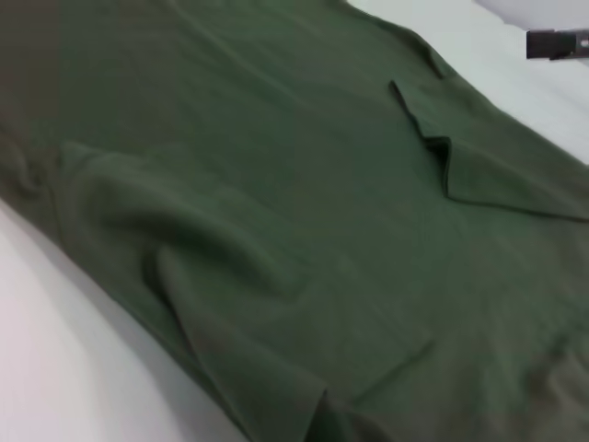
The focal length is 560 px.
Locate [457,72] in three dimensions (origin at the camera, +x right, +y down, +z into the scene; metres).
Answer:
(0.173, -0.156, 0.578)

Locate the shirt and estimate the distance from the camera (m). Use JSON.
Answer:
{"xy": [276, 183], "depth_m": 0.351}

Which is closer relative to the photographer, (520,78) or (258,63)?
(258,63)

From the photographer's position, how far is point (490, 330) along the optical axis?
31.0 cm

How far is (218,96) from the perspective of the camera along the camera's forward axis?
0.414m

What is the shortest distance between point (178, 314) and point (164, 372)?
26 millimetres

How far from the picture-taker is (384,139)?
44.2 cm

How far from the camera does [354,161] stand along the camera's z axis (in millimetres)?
403

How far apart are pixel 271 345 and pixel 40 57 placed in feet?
0.854

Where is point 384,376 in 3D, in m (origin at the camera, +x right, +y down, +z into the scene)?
(0.044, 0.070, 0.260)

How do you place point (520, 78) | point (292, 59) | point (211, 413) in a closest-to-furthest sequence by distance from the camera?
point (211, 413), point (292, 59), point (520, 78)

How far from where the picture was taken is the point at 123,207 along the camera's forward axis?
11.14 inches

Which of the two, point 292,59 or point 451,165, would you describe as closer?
point 451,165

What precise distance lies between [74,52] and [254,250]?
0.710 ft

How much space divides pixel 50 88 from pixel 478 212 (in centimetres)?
29.8

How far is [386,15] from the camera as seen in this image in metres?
0.704

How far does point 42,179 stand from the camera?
28.7cm

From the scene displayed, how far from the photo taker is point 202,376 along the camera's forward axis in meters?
0.238
